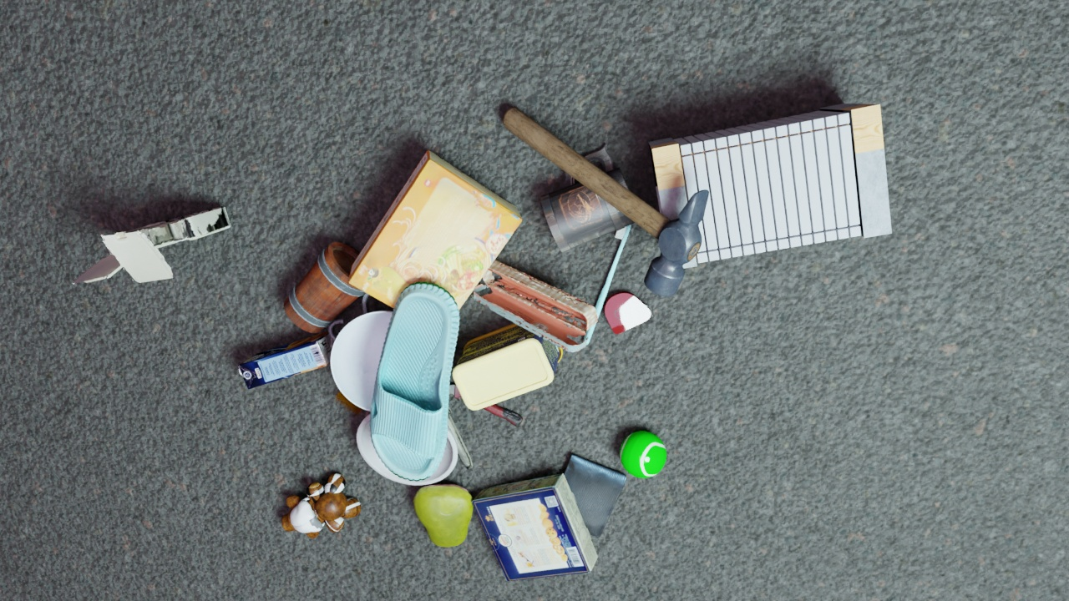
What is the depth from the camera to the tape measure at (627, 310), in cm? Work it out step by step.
Opposite edges: (608, 323), (646, 304)
Real span across the view ≈ 5.8 cm
Span in pixels = √((646 − 608)² + (323 − 304)²) = 42 px
Focal length ≈ 770 px
Distance from the camera = focal length × real span ÷ span in pixels = 770 × 5.8 ÷ 42 = 106.3 cm
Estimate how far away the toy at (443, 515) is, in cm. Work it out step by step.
Opposite edges: (443, 484), (443, 547)
Real span across the view ≈ 9.5 cm
Span in pixels = 547 − 484 = 63 px
Distance from the camera = focal length × real span ÷ span in pixels = 770 × 9.5 ÷ 63 = 116.1 cm
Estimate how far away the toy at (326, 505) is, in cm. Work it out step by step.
Opposite edges: (281, 522), (345, 486)
Real span across the view ≈ 11.3 cm
Span in pixels = √((345 − 281)² + (522 − 486)²) = 73 px
Distance from the camera = focal length × real span ÷ span in pixels = 770 × 11.3 ÷ 73 = 119.2 cm
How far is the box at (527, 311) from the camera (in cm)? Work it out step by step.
Opposite edges: (483, 277), (590, 331)
Real span across the view ≈ 15.8 cm
Span in pixels = √((590 − 483)² + (331 − 277)²) = 120 px
Distance from the camera = focal length × real span ÷ span in pixels = 770 × 15.8 ÷ 120 = 101.4 cm
